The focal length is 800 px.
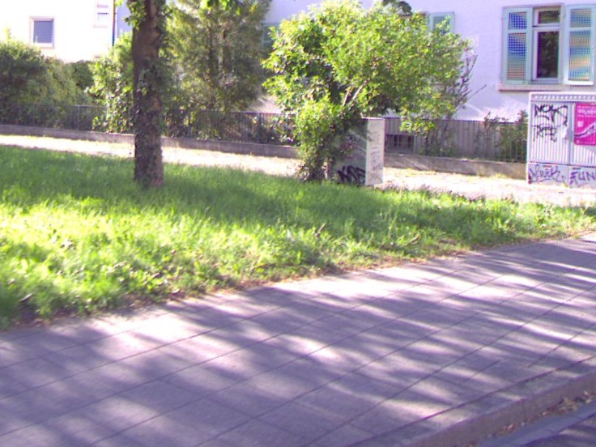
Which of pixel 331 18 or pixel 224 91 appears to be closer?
pixel 331 18

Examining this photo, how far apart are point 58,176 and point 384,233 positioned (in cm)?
583

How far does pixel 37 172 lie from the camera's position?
12237 millimetres

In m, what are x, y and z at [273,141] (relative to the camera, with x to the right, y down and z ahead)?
(-0.61, -1.92, 19.91)

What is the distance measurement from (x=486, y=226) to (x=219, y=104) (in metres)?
15.6

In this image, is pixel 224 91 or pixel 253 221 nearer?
pixel 253 221

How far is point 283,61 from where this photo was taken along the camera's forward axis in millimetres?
19725

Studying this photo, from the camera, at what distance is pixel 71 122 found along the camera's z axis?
81.6 ft

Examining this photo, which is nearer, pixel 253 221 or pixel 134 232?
pixel 134 232

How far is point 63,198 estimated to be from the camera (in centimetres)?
966

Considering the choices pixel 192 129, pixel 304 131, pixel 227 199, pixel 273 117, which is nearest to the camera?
pixel 227 199

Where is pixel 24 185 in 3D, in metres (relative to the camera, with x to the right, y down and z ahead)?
(-3.59, -0.43, 10.28)

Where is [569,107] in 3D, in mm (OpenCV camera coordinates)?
(4566, -1994, 15262)

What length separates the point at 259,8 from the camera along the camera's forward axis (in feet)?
75.7

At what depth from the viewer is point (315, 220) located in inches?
356

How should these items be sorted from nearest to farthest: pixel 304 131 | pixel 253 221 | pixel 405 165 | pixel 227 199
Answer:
pixel 253 221
pixel 227 199
pixel 304 131
pixel 405 165

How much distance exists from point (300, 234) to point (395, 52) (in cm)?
504

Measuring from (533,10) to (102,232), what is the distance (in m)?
15.7

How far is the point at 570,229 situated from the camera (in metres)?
9.75

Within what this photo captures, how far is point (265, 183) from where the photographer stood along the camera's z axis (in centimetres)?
1184

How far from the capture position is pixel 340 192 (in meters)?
11.6

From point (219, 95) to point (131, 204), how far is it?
13.9 m

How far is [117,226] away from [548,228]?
484 cm
